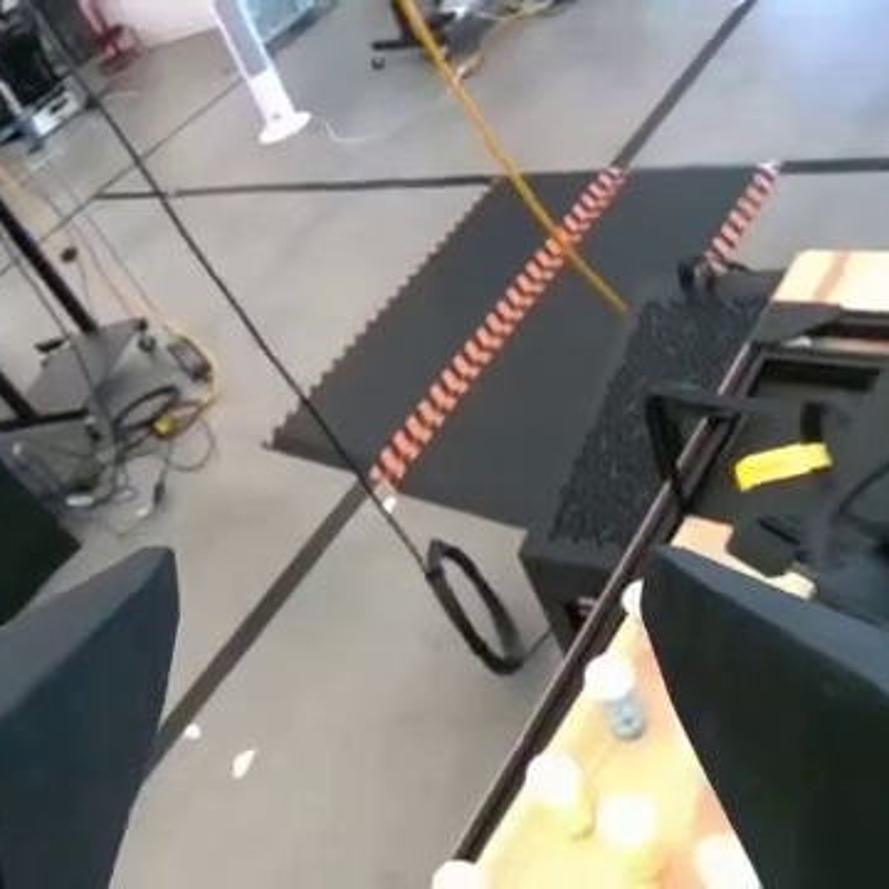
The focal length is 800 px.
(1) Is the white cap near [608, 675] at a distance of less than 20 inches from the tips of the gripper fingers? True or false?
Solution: True
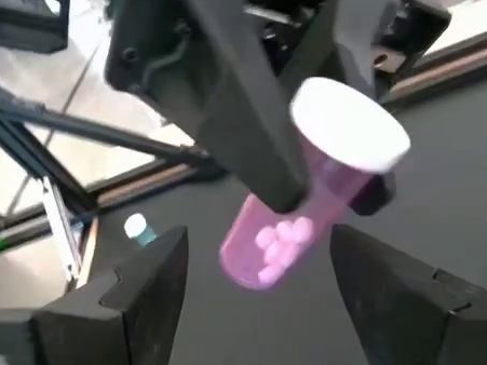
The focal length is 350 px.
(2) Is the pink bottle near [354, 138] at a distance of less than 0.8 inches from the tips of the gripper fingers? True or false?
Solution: False
